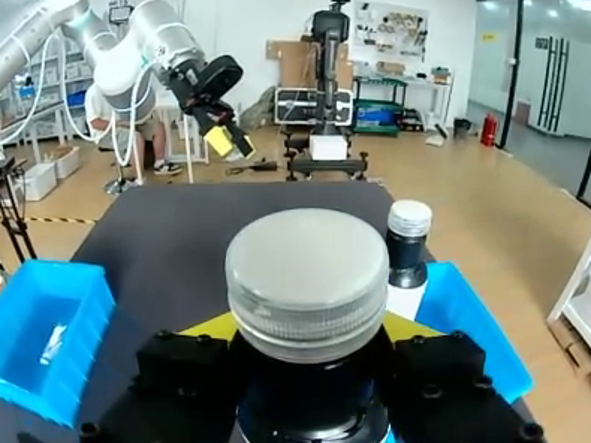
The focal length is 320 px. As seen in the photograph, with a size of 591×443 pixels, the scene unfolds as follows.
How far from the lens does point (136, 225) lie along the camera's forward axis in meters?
0.61

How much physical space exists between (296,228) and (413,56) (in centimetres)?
482.4

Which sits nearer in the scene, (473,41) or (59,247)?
(59,247)

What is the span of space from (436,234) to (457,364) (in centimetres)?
210.1

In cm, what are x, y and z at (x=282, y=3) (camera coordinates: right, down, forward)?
(-24.5, -287.2, 348.4)

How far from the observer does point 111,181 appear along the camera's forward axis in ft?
8.36

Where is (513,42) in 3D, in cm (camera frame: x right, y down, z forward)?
(285.4, -234.0, 293.9)

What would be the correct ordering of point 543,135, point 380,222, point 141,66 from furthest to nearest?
1. point 543,135
2. point 380,222
3. point 141,66

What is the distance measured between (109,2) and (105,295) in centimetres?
494.7

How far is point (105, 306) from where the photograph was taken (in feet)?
1.25

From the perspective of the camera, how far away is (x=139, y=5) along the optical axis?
0.45 meters

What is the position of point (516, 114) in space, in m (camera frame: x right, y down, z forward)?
(2.901, -1.378, 3.250)

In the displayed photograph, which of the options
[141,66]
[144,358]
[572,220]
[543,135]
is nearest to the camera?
[144,358]

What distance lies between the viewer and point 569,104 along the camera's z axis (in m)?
2.32

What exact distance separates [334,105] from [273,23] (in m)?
2.06

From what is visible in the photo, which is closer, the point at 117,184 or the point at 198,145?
the point at 117,184

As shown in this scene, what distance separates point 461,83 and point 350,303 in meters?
5.25

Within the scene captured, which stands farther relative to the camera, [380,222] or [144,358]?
[380,222]

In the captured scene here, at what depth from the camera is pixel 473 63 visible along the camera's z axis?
3916mm

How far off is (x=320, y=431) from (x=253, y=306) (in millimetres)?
49

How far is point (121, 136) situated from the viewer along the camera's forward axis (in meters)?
2.11

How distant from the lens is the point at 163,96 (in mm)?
2184

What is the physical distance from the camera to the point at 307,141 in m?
3.01
